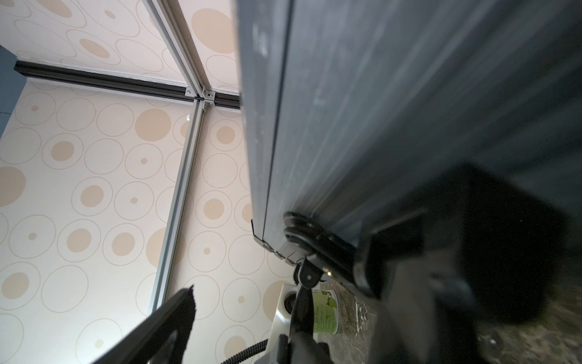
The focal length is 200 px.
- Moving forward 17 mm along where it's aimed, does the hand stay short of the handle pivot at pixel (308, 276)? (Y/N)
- Y
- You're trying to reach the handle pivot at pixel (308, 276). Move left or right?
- Right!
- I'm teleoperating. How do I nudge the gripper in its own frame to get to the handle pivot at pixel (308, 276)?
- Right 12 mm; down 30 mm; forward 36 mm
